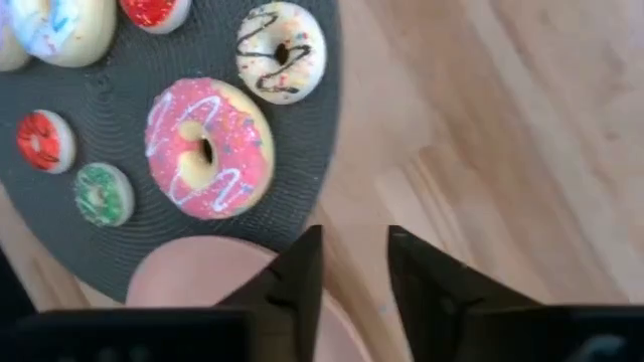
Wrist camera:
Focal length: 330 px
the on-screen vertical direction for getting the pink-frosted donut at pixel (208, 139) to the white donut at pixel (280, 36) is up
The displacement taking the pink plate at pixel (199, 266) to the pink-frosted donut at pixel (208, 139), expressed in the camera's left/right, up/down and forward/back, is 1.6 cm to the right, 7.8 cm up and 2.7 cm back.
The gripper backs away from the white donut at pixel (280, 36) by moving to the right.
